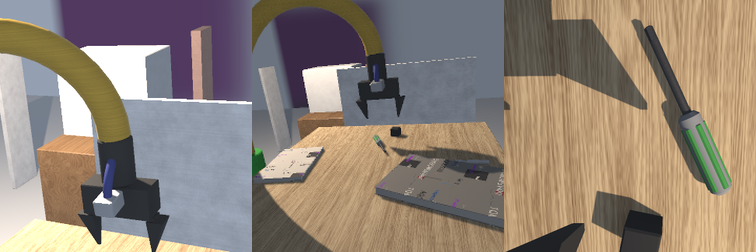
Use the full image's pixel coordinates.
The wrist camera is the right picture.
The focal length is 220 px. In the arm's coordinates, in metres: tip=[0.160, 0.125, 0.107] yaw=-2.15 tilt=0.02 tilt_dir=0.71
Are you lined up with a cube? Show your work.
Cube: at (641, 232)
Where the gripper would land: (678, 171)
Offset right in the image: about -0.027 m
Offset up in the image: about -0.035 m
Image right, in the arm's axes = (cos(yaw), sin(yaw)) = (cos(-2.15), sin(-2.15)) = (-0.547, -0.837)
Image up, in the arm's axes = (-sin(yaw), cos(yaw)) = (0.837, -0.547)
Move = offset right * image right + offset up * image up = -0.027 * (-0.547, -0.837) + (-0.035) * (0.837, -0.547) = (-0.015, 0.042) m
Target = tip + move = (0.160, 0.125) + (-0.015, 0.042) = (0.145, 0.167) m
Distance to move = sqrt((-0.015)^2 + 0.042^2) = 0.045 m
Lined up (within 0.02 m)? 0.045 >= 0.02, so no
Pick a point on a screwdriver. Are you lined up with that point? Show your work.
Screwdriver: at (694, 129)
Where the gripper would land: (678, 171)
Offset right in the image: about 0.010 m
Offset up in the image: about 0.035 m
Image right, in the arm's axes = (cos(yaw), sin(yaw)) = (cos(-2.15), sin(-2.15)) = (-0.547, -0.837)
Image up, in the arm's axes = (-sin(yaw), cos(yaw)) = (0.837, -0.547)
Move = offset right * image right + offset up * image up = 0.010 * (-0.547, -0.837) + 0.035 * (0.837, -0.547) = (0.024, -0.028) m
Target = tip + move = (0.160, 0.125) + (0.024, -0.028) = (0.184, 0.097) m
Distance to move = sqrt(0.024^2 + (-0.028)^2) = 0.037 m
Lined up (within 0.02 m)? 0.037 >= 0.02, so no
